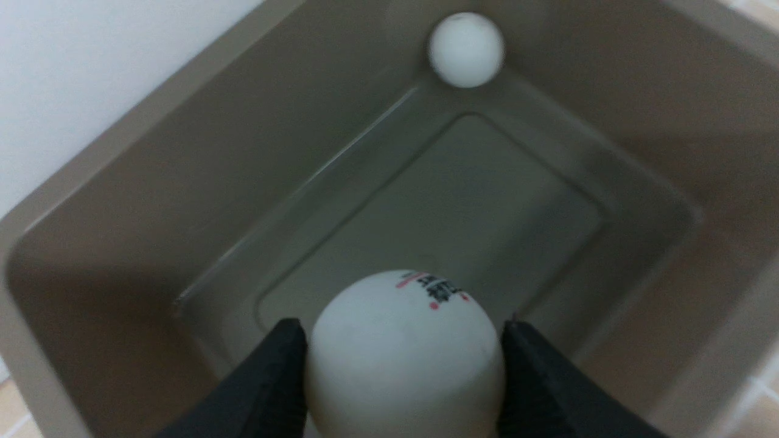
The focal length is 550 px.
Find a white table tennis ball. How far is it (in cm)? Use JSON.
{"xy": [406, 375], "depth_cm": 9.4}
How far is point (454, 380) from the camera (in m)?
0.095
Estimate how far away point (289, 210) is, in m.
0.310
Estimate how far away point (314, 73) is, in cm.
27.8
